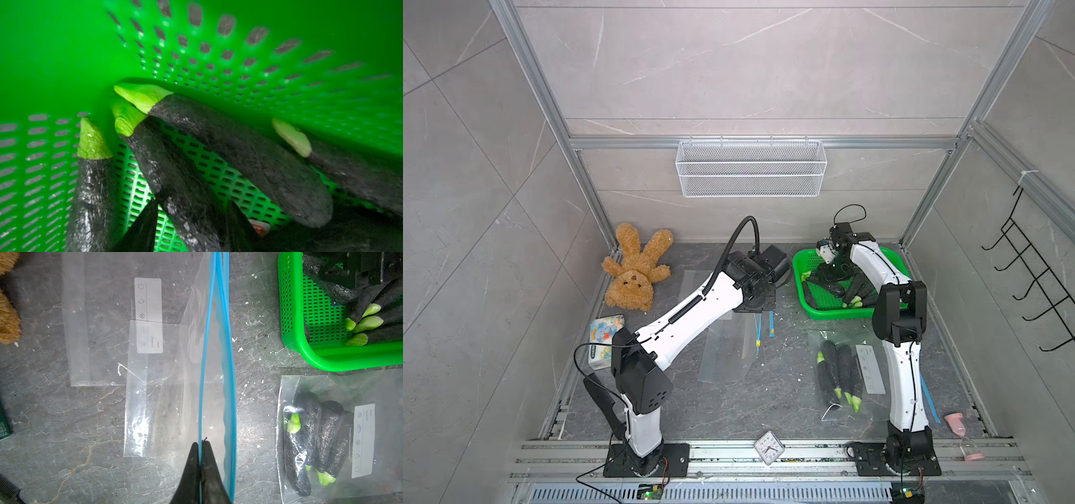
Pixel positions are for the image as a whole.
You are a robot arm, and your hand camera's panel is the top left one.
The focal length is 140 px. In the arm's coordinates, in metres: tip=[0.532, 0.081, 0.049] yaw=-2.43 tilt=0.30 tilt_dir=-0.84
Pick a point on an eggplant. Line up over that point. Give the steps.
Eggplant: at (174, 174)
Spot straight below the gripper: (195, 207)
Error right in the image ≈ -0.012 m
Error up in the image ≈ 0.022 m
Image right, in the arm's axes = (cos(yaw), sin(yaw)) = (cos(-2.43), sin(-2.43)) = (-0.757, -0.653)
Image up, in the arm's axes = (-sin(yaw), cos(yaw)) = (0.653, -0.757)
Move = error right × image right + error up × image up = -0.012 × (-0.757, -0.653) + 0.022 × (0.653, -0.757) = (0.023, -0.009) m
New position = tip + move = (0.532, 0.081) + (0.023, -0.009) = (0.555, 0.072) m
Distance to move = √(0.023² + (-0.009)²) = 0.025 m
Lined up before the move (within 0.02 m)? 0.025 ≥ 0.02, so no
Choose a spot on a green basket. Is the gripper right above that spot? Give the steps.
Green basket: at (54, 54)
Spot straight below the gripper: (195, 207)
Error right in the image ≈ -0.059 m
Error up in the image ≈ 0.082 m
Image right, in the arm's axes = (cos(yaw), sin(yaw)) = (cos(-2.43), sin(-2.43)) = (-0.757, -0.653)
Image up, in the arm's axes = (-sin(yaw), cos(yaw)) = (0.653, -0.757)
Move = error right × image right + error up × image up = -0.059 × (-0.757, -0.653) + 0.082 × (0.653, -0.757) = (0.098, -0.024) m
New position = tip + move = (0.532, 0.081) + (0.098, -0.024) = (0.630, 0.057) m
Distance to move = √(0.098² + (-0.024)²) = 0.101 m
Lined up (within 0.02 m)? 0.101 ≥ 0.02, so no
